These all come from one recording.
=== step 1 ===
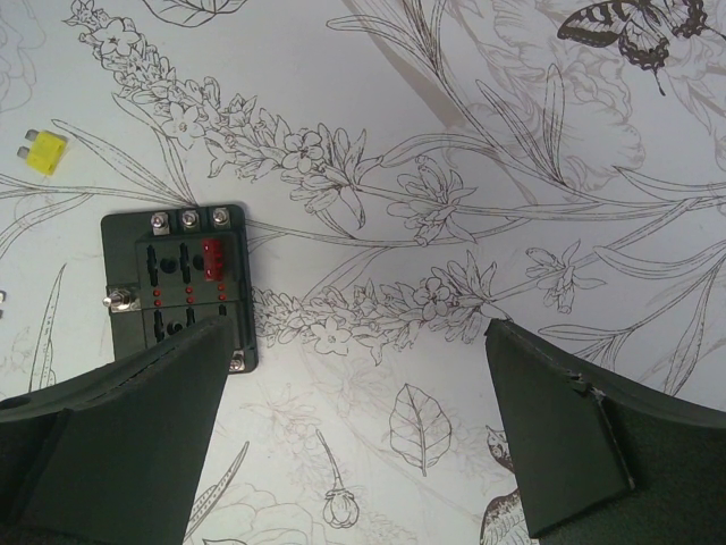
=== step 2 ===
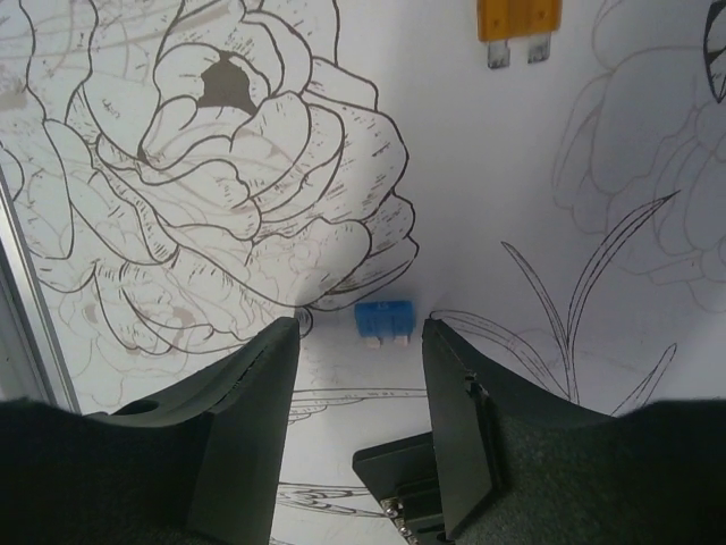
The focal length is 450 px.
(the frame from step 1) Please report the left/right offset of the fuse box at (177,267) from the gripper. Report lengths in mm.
82 left
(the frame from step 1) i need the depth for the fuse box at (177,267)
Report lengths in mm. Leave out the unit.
207
